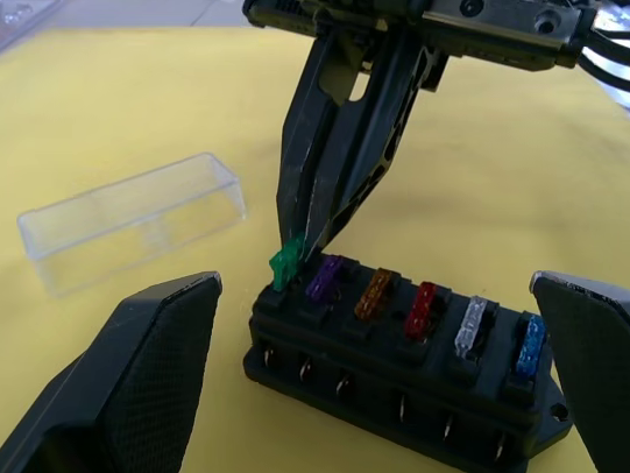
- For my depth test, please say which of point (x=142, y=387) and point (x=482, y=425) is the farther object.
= point (x=482, y=425)
